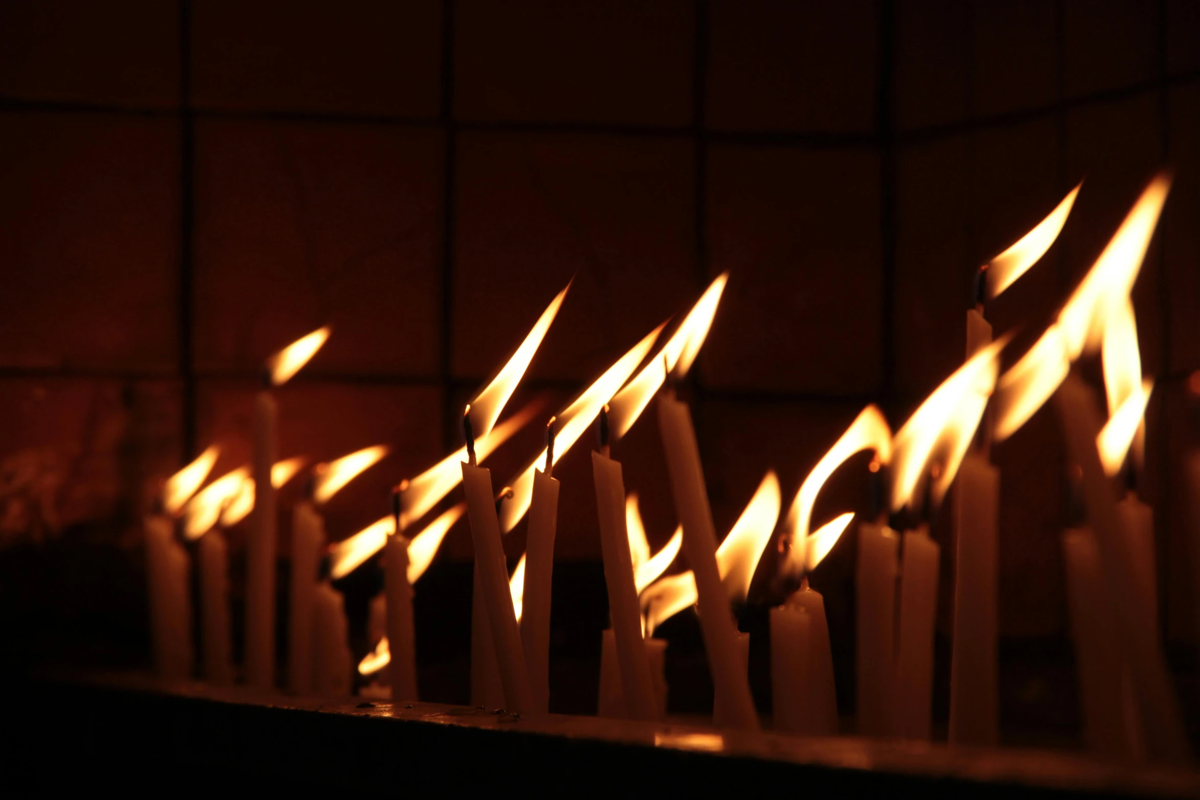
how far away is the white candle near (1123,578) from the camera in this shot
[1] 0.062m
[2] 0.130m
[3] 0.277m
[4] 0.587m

[4] 0.587m

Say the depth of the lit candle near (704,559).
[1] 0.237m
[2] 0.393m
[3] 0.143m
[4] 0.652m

[4] 0.652m

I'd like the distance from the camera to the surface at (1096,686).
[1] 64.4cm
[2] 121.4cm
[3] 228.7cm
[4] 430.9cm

[1] 64.4cm

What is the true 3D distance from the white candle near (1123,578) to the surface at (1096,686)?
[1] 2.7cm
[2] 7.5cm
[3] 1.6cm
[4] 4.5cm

[2] 7.5cm

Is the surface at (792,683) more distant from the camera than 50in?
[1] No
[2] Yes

[1] No

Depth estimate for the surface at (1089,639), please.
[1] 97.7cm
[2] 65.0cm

[2] 65.0cm

